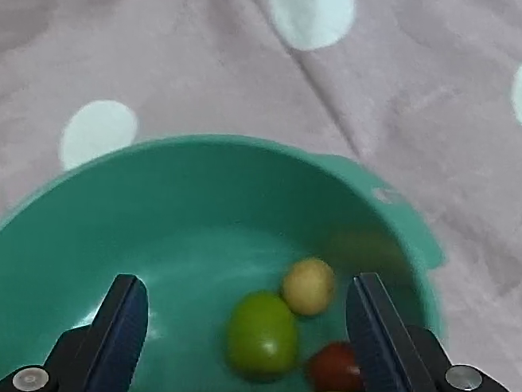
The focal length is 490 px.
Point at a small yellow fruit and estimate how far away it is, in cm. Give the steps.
Position in the image: (308, 286)
Endpoints: (290, 267), (328, 306)
Span in pixels = sqrt((328 - 290)^2 + (306 - 267)^2) = 54 px
Real span ≈ 2.5 cm
Distance = focal length * real span / span in pixels = 490 * 2.5 / 54 = 22.7 cm
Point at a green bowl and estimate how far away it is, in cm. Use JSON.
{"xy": [211, 217], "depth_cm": 24.8}
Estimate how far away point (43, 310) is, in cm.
22.8
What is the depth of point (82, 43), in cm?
38.2
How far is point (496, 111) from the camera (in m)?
0.291
